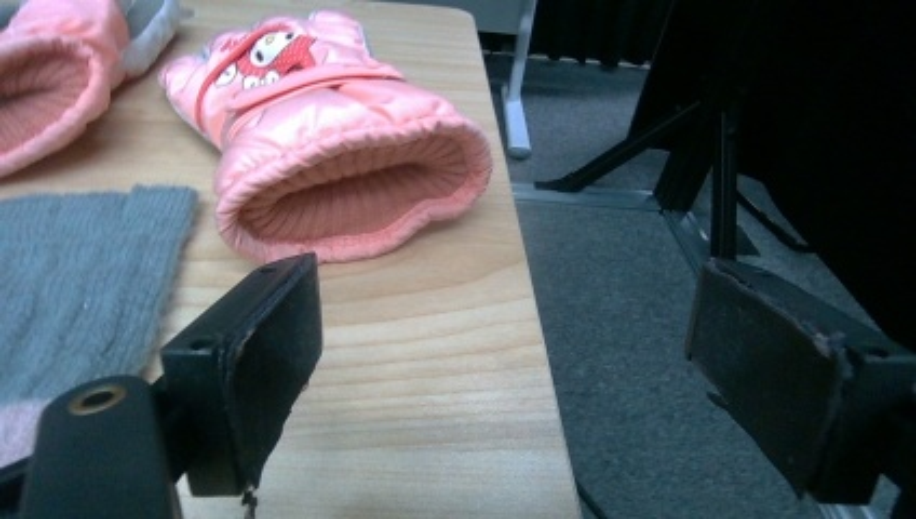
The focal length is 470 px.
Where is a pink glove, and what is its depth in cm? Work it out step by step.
Pixel: (357, 161)
Endpoints: (217, 177), (430, 93)
Apparent size = √((430 − 217)² + (177 − 93)²) = 229 px
True size ≈ 7.5 cm
Depth = focal length × true size ÷ apparent size = 470 × 7.5 ÷ 229 = 15.4 cm
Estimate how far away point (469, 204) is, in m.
0.188
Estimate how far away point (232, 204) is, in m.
0.140
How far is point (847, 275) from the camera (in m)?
1.005
